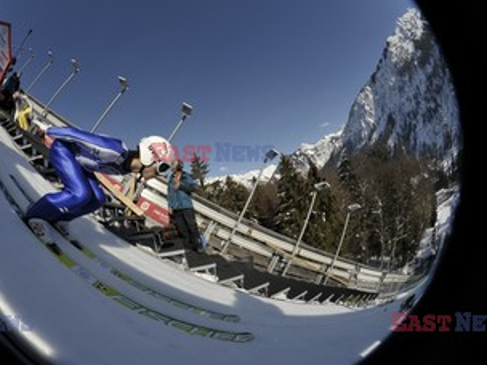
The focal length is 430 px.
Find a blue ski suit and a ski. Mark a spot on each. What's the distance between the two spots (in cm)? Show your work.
Blue ski suit: pixel (79, 173), depth ≈ 315.2 cm
Ski: pixel (117, 293), depth ≈ 314.3 cm
Gap across the image ≈ 91.6 cm
Depth gap = 315.2 - 314.3 = 0.9 cm
Straight-line distance = √(gap across the image² + depth gap²) = √(91.6² + 0.9²) = 91.6 cm
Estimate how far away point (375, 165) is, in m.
2.704
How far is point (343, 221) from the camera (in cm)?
269.7
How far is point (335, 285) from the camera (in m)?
2.902
